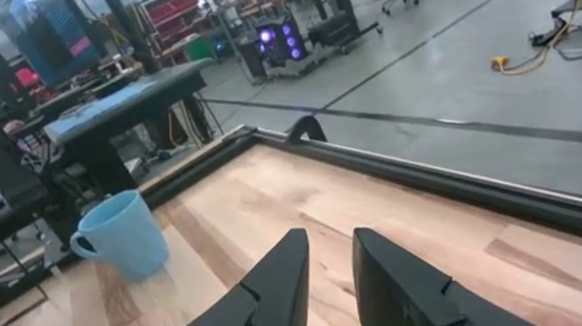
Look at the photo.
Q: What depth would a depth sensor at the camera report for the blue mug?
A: about 546 mm
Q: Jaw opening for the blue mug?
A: about 106 mm
